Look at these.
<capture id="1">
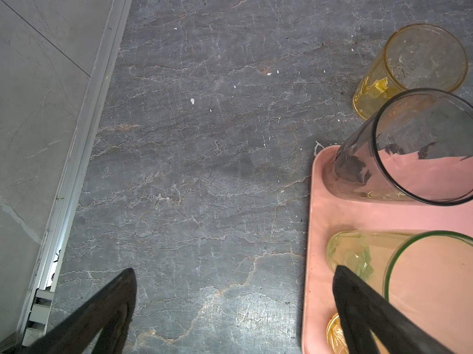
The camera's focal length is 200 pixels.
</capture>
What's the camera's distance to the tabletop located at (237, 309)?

26.6 cm

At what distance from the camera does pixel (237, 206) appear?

28.6 cm

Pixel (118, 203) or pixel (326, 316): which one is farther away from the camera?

pixel (118, 203)

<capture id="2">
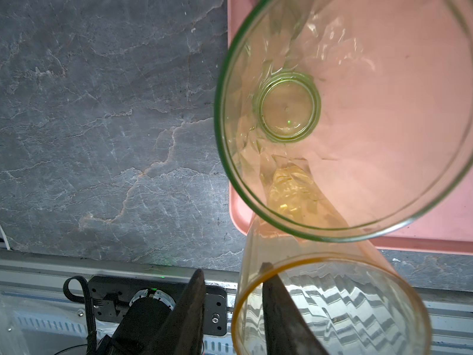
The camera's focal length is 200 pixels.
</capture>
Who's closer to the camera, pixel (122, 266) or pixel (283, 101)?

pixel (283, 101)

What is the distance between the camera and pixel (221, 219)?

24.4 cm

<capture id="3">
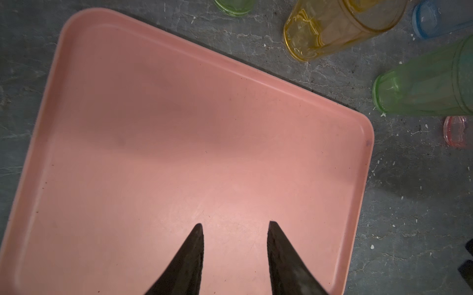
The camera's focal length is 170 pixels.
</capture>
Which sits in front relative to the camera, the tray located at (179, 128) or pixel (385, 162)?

the tray located at (179, 128)

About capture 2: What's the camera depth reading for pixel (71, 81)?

21.0 cm

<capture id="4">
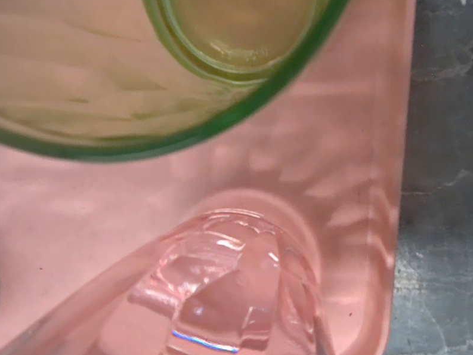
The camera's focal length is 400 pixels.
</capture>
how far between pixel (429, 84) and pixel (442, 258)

6.4 cm

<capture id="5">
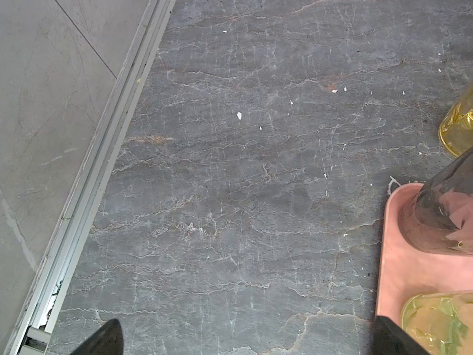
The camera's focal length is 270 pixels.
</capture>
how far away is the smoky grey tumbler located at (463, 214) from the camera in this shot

17.3 cm

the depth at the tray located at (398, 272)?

27.0 cm

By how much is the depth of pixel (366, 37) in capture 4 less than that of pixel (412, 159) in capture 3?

15.7 cm

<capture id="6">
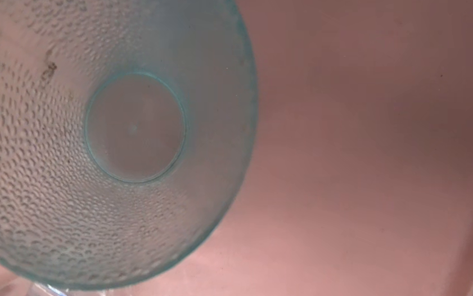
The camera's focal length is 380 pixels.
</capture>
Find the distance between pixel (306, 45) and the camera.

20.7 cm

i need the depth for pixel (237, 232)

20.3 cm

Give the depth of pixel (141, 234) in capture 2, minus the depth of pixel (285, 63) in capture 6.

5.6 cm

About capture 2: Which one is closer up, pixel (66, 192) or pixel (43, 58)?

pixel (43, 58)

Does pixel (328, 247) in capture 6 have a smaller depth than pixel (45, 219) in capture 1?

yes

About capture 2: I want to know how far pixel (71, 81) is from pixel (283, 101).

22.8 cm

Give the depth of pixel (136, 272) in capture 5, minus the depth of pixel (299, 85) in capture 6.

10.5 cm

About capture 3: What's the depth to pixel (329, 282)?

24.4 cm

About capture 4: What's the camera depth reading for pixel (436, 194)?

13.9 cm

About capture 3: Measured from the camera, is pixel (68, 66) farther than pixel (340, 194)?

no

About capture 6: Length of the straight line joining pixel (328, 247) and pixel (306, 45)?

9.7 cm

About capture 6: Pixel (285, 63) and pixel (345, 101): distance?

3.6 cm

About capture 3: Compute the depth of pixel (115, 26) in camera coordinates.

16.5 cm

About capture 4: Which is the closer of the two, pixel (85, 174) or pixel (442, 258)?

pixel (442, 258)

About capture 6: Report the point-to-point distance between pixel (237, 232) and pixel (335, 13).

11.2 cm

